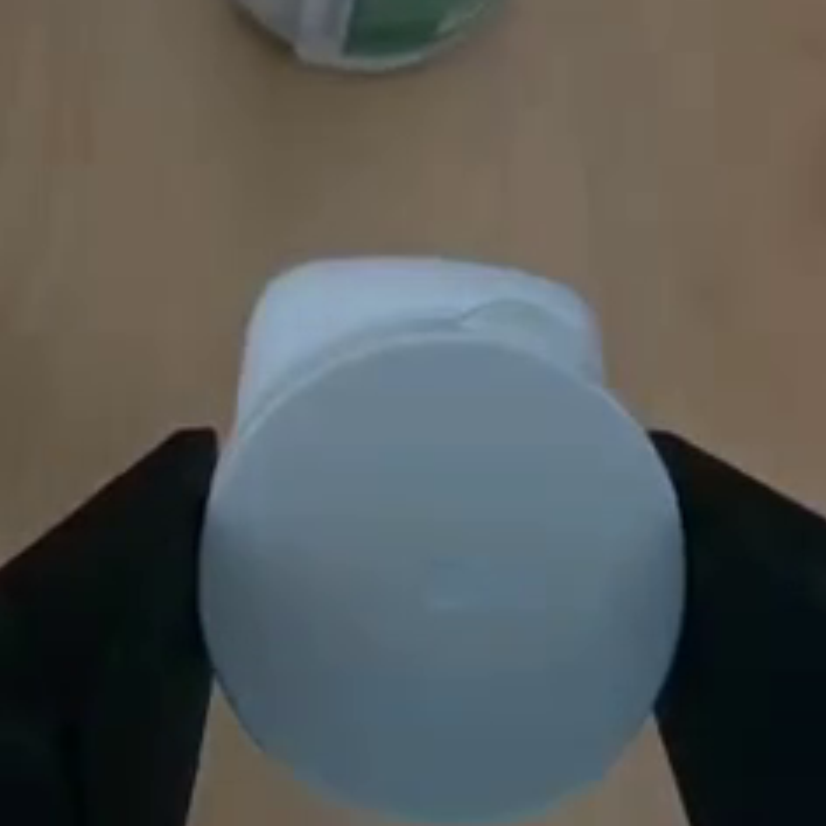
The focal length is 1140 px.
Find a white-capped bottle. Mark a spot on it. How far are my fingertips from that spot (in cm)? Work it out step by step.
Where the fingertips would meet: pixel (434, 500), depth ≈ 11.0 cm
White-capped bottle: pixel (435, 579), depth ≈ 9.2 cm
Ahead = object depth - fingertip depth = 9.2 - 11.0 = -1.8 cm
Right of the fingertips ≈ -0.1 cm
Down from the fingertips ≈ 0.3 cm
Distance = sqrt(ahead^2 + right^2 + down^2) = sqrt((-1.8)^2 + (-0.1)^2 + 0.3^2) = 1.8 cm
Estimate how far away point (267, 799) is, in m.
0.23
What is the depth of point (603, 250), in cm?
28.7
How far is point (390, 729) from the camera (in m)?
0.09
